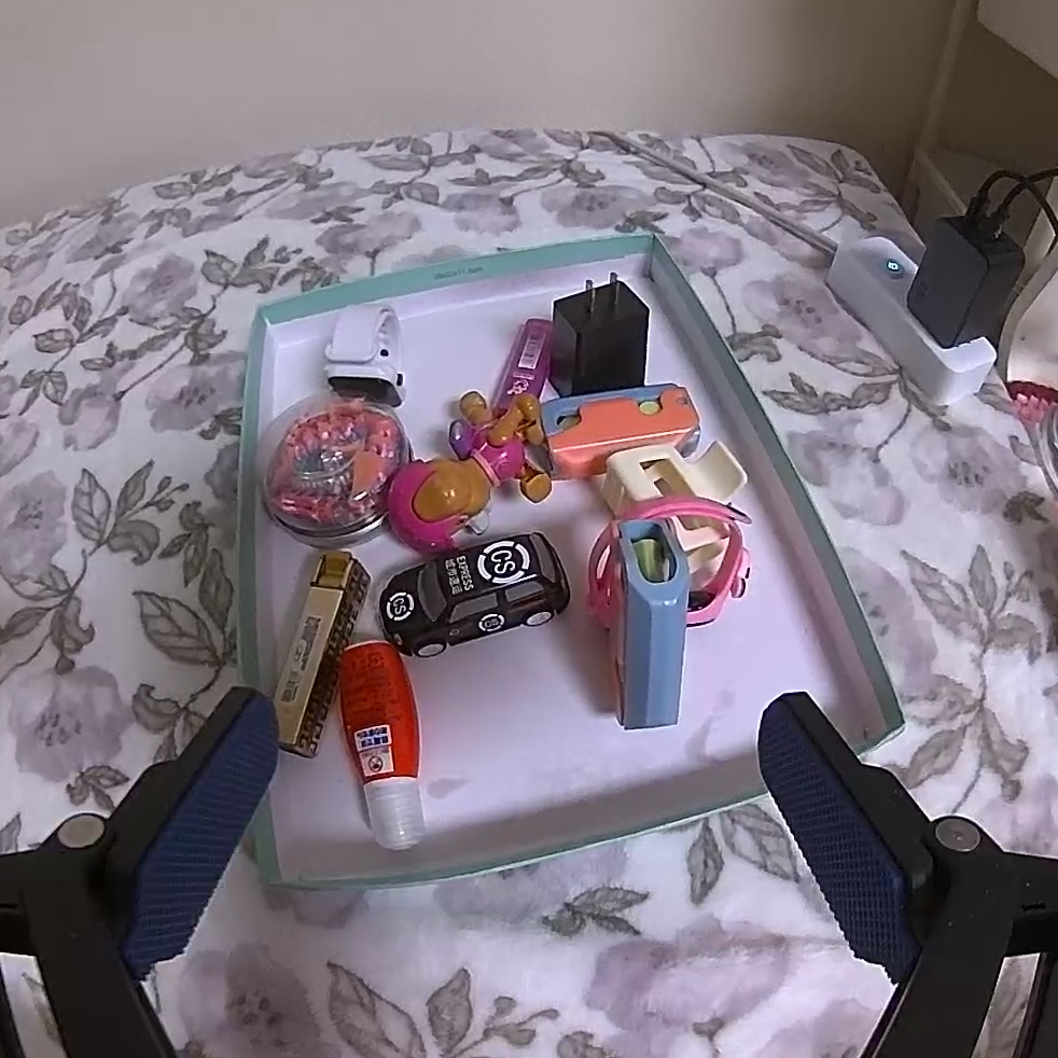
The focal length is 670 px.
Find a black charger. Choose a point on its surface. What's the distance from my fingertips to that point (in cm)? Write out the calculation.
Where the fingertips would meet: at (518, 692), depth ≈ 12.9 cm
Black charger: at (597, 344), depth ≈ 28.7 cm
Forward = object depth − fingertip depth = 28.7 − 12.9 = 15.8 cm
Right of the fingertips ≈ 3.6 cm
Down from the fingertips ≈ -11.0 cm
Straight-line distance = √(forward² + right² + down²) = √(15.8² + 3.6² + (-11.0)²) = 19.6 cm
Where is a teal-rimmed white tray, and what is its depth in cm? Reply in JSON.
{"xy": [732, 770], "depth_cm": 22.5}
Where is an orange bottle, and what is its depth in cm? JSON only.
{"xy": [378, 737], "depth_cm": 22.0}
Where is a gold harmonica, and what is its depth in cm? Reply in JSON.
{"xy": [319, 651], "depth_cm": 23.7}
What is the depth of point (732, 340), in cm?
34.6
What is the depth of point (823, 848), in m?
0.081
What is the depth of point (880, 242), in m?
0.353
